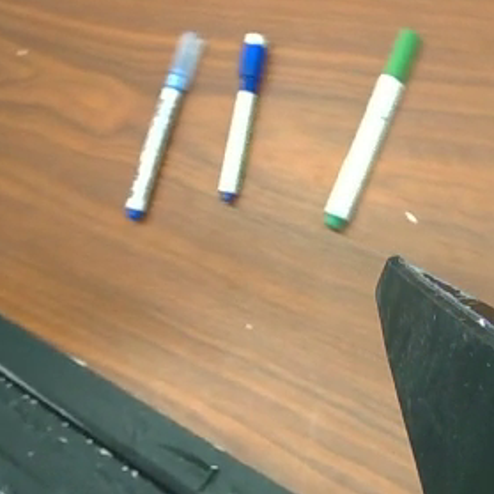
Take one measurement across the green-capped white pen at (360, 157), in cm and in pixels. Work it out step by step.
Actual size: about 12.3 cm
Edge pixels: (332, 227), (413, 30)
Apparent size = sqrt((413 - 332)^2 + (227 - 30)^2) = 213 px
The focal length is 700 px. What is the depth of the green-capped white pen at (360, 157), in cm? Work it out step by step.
Depth = focal length * actual size / apparent size = 700 * 12.3 / 213 = 40.4 cm
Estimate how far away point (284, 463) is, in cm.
37.7
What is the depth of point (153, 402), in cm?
42.7
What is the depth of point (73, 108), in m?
0.531
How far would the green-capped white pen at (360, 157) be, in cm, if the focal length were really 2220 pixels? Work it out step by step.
Depth = focal length * actual size / apparent size = 2220 * 12.3 / 213 = 128.2 cm
